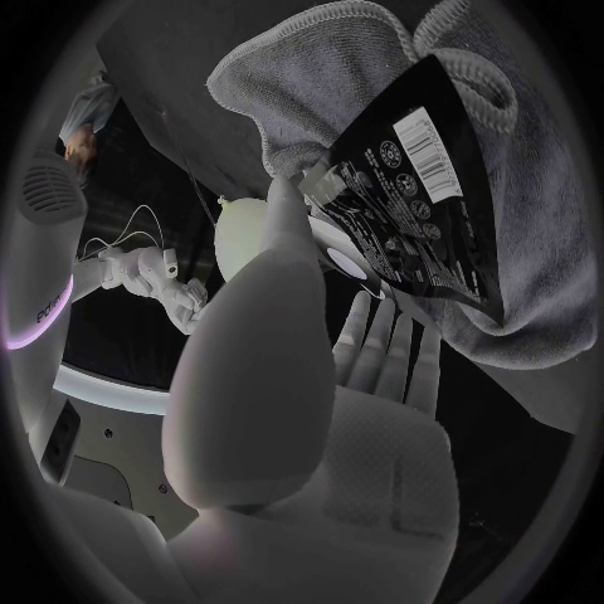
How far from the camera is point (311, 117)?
0.083 metres

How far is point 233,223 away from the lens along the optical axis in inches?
10.55

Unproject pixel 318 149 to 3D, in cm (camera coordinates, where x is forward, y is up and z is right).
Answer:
(10.0, 8.6, 1.1)

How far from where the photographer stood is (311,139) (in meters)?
0.096

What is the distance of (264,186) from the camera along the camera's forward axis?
9.86 inches

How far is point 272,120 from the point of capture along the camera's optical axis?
3.78 inches

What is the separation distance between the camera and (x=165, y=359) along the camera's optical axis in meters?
1.182

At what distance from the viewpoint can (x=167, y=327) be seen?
111.9 centimetres

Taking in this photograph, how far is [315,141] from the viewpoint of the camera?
9.6 centimetres

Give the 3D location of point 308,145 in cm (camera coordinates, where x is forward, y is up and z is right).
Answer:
(10.2, 8.9, 0.4)

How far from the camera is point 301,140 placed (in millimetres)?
101
